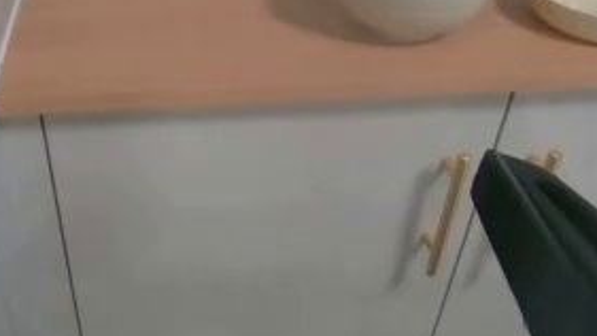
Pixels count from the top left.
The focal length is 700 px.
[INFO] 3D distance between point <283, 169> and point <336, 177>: 5.1 cm
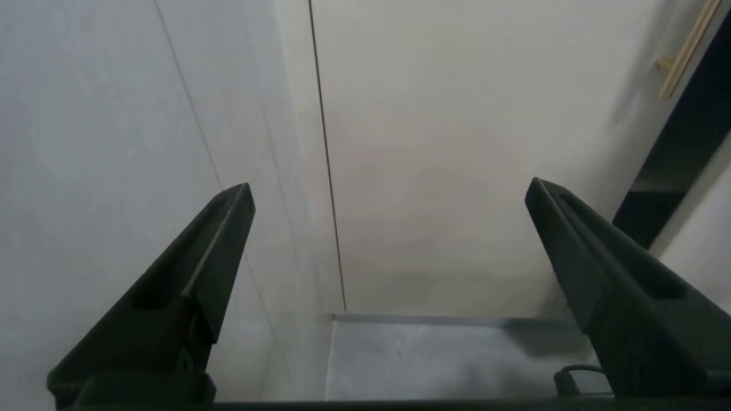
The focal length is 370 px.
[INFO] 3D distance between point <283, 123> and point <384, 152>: 13.3 cm
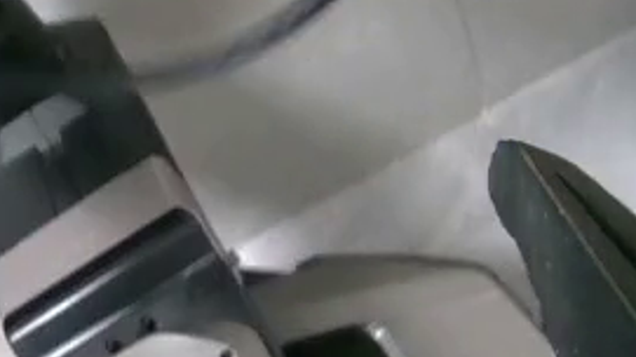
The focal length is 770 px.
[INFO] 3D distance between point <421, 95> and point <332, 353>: 36.2 cm
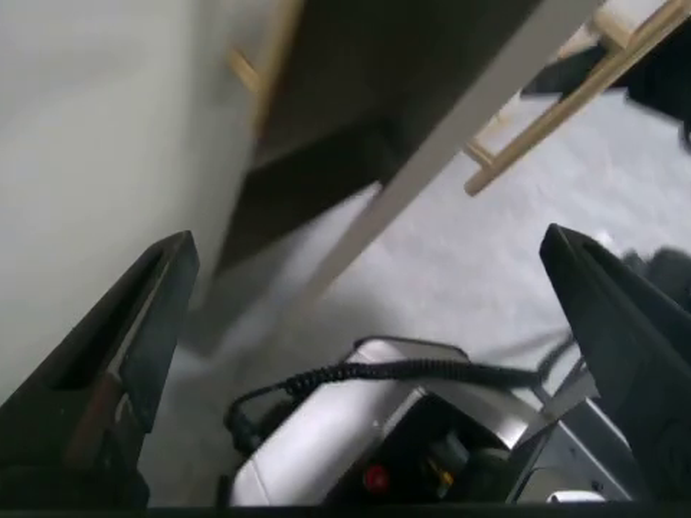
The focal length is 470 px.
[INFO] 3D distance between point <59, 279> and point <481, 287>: 83.2 cm
